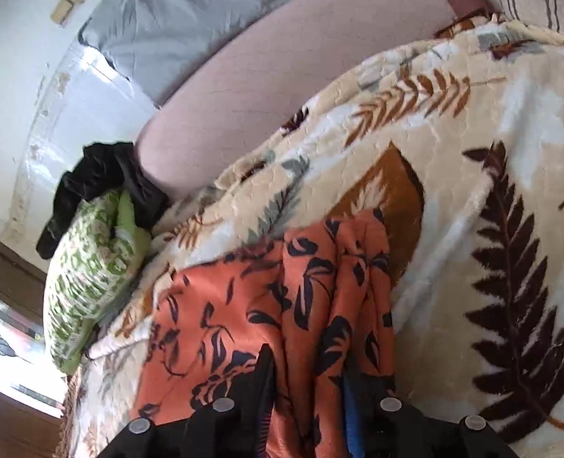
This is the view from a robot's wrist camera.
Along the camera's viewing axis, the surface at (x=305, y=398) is 9.8 centimetres out.
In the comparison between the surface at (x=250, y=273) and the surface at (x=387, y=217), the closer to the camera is the surface at (x=250, y=273).
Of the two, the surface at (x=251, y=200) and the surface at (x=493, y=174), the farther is the surface at (x=251, y=200).
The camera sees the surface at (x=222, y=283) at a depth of 19.9 centimetres.
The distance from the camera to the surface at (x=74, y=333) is 50.8 centimetres.
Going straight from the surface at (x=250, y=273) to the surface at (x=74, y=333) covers 61.9 centimetres.
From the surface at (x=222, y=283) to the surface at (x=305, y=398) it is 11.7 centimetres.
